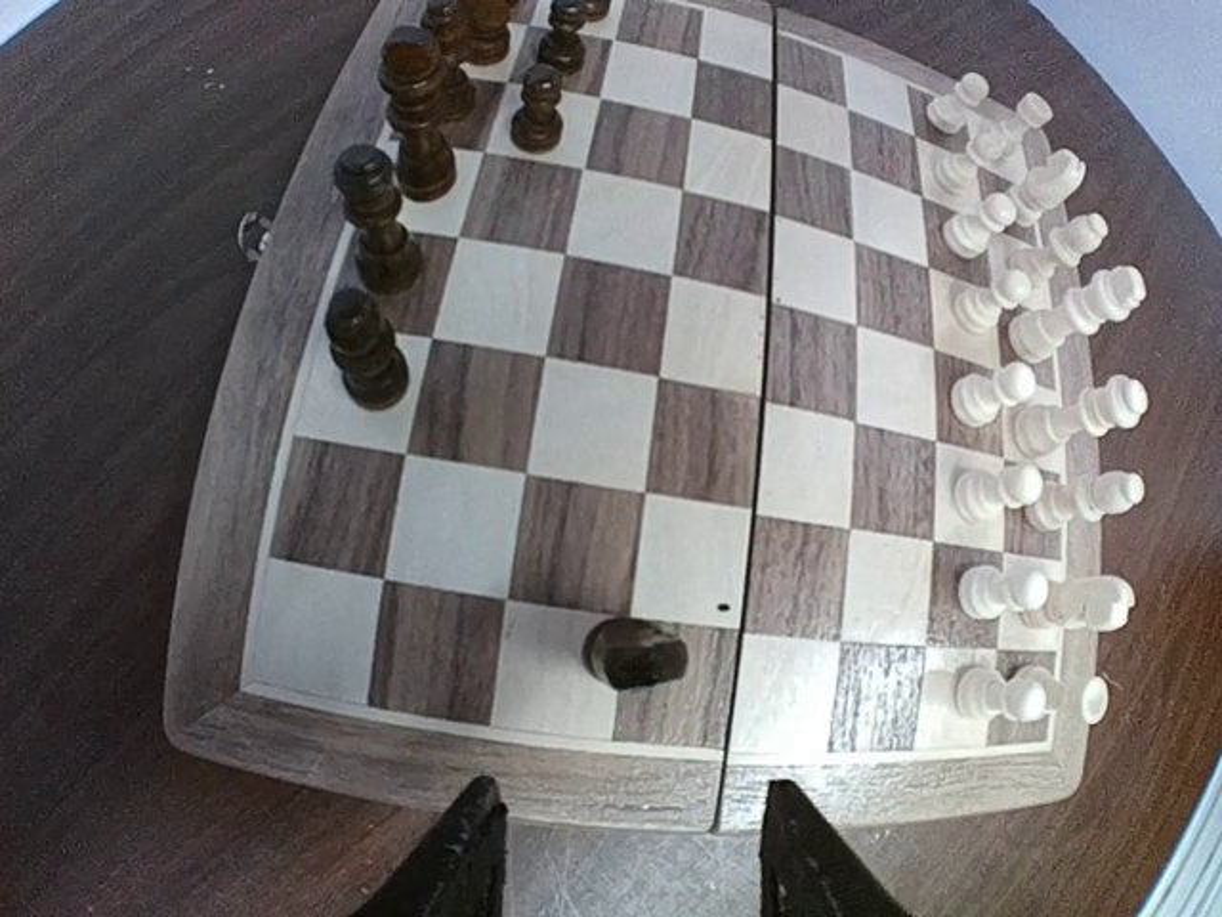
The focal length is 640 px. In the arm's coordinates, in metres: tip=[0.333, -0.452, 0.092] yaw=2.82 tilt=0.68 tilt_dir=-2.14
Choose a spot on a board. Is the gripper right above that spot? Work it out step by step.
Board: at (680, 339)
Where the gripper would land: (589, 749)
Offset right in the image ≈ 0.022 m
Offset up in the image ≈ 0.104 m
Image right, in the arm's axes = (cos(yaw), sin(yaw)) = (cos(2.82), sin(2.82)) = (-0.949, 0.316)
Image up, in the arm's axes = (-sin(yaw), cos(yaw)) = (-0.316, -0.949)
Move = offset right × image right + offset up × image up = 0.022 × (-0.949, 0.316) + 0.104 × (-0.316, -0.949) = (-0.054, -0.092) m
New position = tip + move = (0.333, -0.452) + (-0.054, -0.092) = (0.279, -0.544) m
Length of the move = √((-0.054)² + (-0.092)²) = 0.107 m
Lined up (within 0.02 m)? 0.107 ≥ 0.02, so no
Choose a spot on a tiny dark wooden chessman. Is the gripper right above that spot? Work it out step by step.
Tiny dark wooden chessman: at (413, 75)
Where the gripper would land: (589, 749)
Offset right in the image ≈ -0.051 m
Offset up in the image ≈ 0.143 m
Image right, in the arm's axes = (cos(yaw), sin(yaw)) = (cos(2.82), sin(2.82)) = (-0.949, 0.316)
Image up, in the arm's axes = (-sin(yaw), cos(yaw)) = (-0.316, -0.949)
Move = offset right × image right + offset up × image up = -0.051 × (-0.949, 0.316) + 0.143 × (-0.316, -0.949) = (0.003, -0.152) m
New position = tip + move = (0.333, -0.452) + (0.003, -0.152) = (0.336, -0.604) m
Length of the move = √(0.003² + (-0.152)²) = 0.152 m
Lined up (within 0.02 m)? 0.152 ≥ 0.02, so no
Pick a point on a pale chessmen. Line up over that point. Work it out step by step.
Pale chessmen: at (1114, 405)
Where the gripper would land: (589, 749)
Offset right in the image ≈ 0.142 m
Offset up in the image ≈ 0.085 m
Image right, in the arm's axes = (cos(yaw), sin(yaw)) = (cos(2.82), sin(2.82)) = (-0.949, 0.316)
Image up, in the arm's axes = (-sin(yaw), cos(yaw)) = (-0.316, -0.949)
Move = offset right × image right + offset up × image up = 0.142 × (-0.949, 0.316) + 0.085 × (-0.316, -0.949) = (-0.162, -0.036) m
New position = tip + move = (0.333, -0.452) + (-0.162, -0.036) = (0.171, -0.488) m
Length of the move = √((-0.162)² + (-0.036)²) = 0.166 m
Lined up before the move (within 0.02 m)? 0.166 ≥ 0.02, so no
